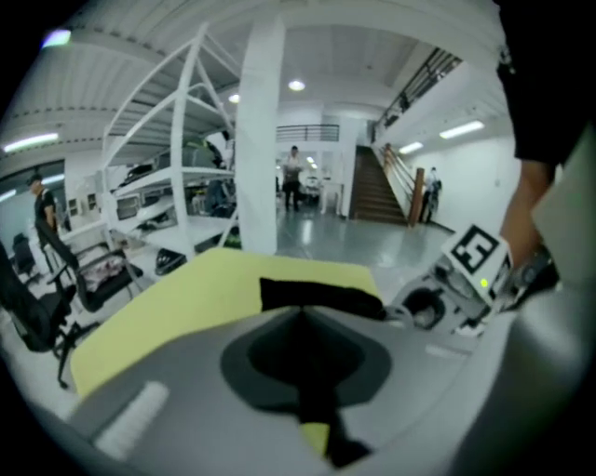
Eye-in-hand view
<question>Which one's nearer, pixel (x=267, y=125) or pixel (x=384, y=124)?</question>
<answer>Pixel (x=267, y=125)</answer>
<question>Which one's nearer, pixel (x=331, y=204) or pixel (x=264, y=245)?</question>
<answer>Pixel (x=264, y=245)</answer>
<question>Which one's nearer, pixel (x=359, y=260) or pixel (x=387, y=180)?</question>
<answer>Pixel (x=359, y=260)</answer>
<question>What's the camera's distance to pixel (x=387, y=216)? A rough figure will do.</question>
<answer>Approximately 9 feet</answer>
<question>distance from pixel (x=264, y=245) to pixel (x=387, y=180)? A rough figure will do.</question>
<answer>Approximately 13 feet</answer>
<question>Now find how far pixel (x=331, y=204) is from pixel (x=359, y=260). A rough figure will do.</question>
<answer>Approximately 8 feet</answer>
